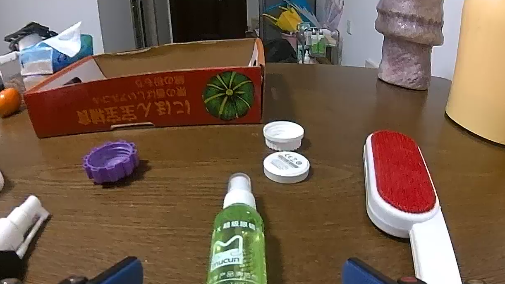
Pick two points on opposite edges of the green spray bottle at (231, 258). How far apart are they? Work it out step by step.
True span ≈ 3.0 cm
Edges: (209, 258), (265, 258)
Span in the image = 265 - 209 = 56 px
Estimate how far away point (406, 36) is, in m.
0.434
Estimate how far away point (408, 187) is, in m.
0.203
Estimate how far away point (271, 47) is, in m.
1.491
